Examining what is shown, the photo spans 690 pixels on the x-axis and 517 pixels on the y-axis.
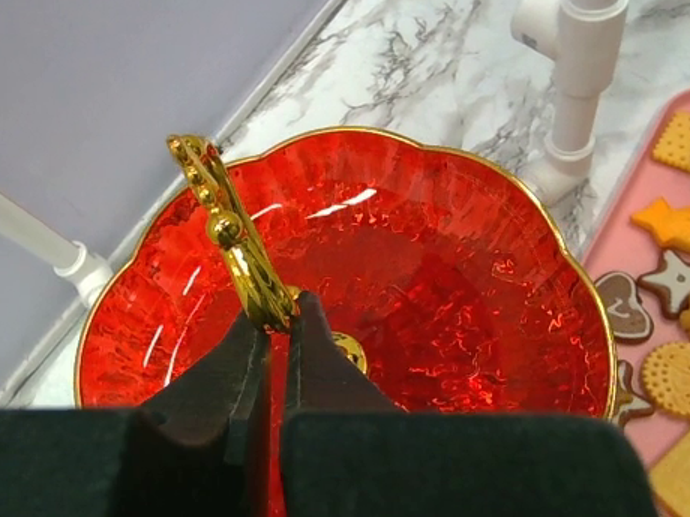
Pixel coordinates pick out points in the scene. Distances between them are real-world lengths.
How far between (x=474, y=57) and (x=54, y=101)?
364mm

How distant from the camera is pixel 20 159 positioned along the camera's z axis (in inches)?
17.24

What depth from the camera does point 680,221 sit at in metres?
0.414

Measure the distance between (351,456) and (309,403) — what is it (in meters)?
0.050

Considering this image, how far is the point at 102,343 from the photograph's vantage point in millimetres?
189

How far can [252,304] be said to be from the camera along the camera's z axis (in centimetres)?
12.1

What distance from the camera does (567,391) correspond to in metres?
0.166

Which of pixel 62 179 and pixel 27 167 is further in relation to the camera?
pixel 62 179

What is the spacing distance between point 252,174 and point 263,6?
0.418 m

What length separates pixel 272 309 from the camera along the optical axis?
123 mm

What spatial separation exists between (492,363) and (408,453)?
0.155 m

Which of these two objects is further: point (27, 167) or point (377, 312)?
point (27, 167)

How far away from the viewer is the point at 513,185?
18.5 centimetres

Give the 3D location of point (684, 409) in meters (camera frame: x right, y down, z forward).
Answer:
(0.206, 0.092, 0.370)

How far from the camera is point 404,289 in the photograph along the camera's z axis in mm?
195

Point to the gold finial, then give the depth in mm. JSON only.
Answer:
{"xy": [221, 227], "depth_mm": 115}

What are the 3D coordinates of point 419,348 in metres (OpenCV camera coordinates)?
(0.023, 0.028, 0.188)

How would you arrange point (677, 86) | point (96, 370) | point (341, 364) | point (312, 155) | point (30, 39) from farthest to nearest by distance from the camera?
point (677, 86), point (30, 39), point (312, 155), point (96, 370), point (341, 364)
